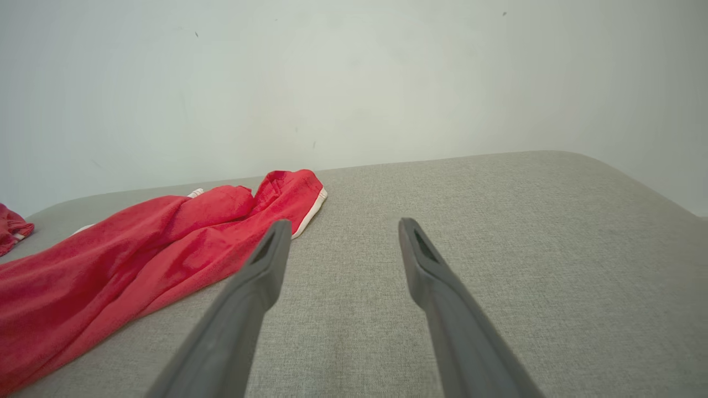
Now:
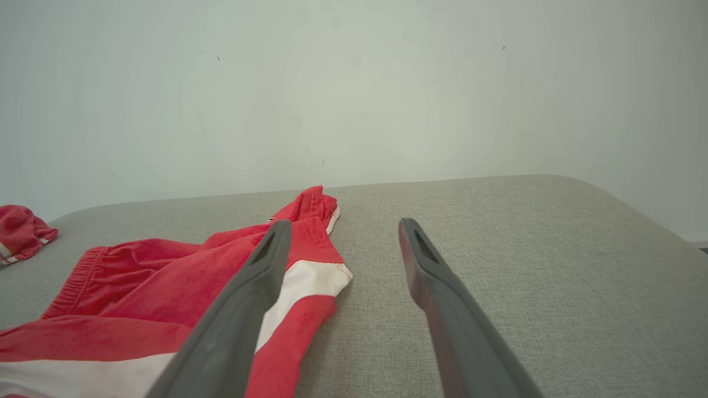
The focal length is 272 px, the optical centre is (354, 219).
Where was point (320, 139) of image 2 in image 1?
[309, 119]
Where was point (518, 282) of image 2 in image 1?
[525, 266]
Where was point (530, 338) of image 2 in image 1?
[540, 328]
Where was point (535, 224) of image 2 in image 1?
[540, 202]
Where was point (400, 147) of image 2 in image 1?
[394, 125]
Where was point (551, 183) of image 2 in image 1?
[554, 159]
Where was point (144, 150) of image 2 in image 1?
[124, 137]
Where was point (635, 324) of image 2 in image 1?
[654, 308]
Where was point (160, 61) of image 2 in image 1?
[133, 39]
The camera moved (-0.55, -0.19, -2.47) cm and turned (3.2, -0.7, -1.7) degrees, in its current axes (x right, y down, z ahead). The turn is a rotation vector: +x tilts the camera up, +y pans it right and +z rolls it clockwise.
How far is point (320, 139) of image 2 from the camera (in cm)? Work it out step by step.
Same point in image 1: (309, 119)
Lens distortion: small
Without the rotation = (309, 119) rotated by (-3.2, 0.7, 1.7) degrees = (316, 135)
Disparity in x = 316 - 320 = -4 px, too small to triangulate
Depth by eye ≈ 61.8 cm
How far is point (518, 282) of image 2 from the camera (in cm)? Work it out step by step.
Same point in image 1: (525, 266)
Lens distortion: small
Without the rotation = (525, 266) rotated by (-3.2, 0.7, 1.7) degrees = (530, 287)
Disparity in x = 530 - 518 = 12 px
Pixels from centre = 530 - 354 = 176 px
Depth = (focal length × move right - pixels from centre × move ahead) / disparity = (272 × (-0.55) - 176 × (-2.47)) / 12 = (-149.6 - (-434.72)) / 12 = 285.12 / 12 = 23.8 cm
